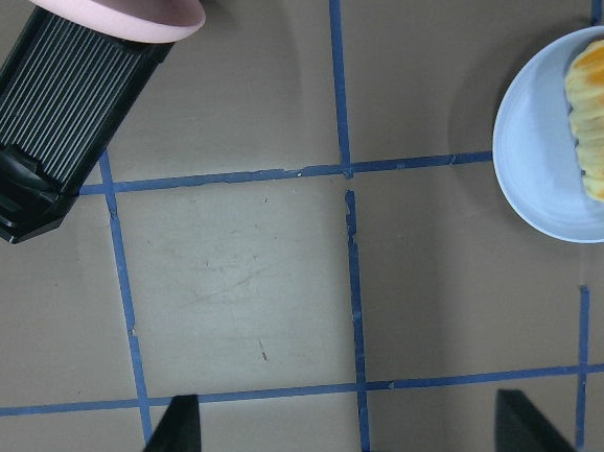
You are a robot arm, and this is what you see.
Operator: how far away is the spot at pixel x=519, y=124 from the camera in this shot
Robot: Depth: 465 mm.
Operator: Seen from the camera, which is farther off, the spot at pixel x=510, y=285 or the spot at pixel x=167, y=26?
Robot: The farther one is the spot at pixel x=510, y=285.
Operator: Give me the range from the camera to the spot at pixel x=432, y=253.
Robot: Estimated at 496 mm.
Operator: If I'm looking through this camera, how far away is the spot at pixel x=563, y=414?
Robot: Around 531 mm.
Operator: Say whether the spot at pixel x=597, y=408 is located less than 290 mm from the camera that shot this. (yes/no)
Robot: No
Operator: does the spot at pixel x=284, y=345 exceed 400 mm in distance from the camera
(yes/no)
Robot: Yes
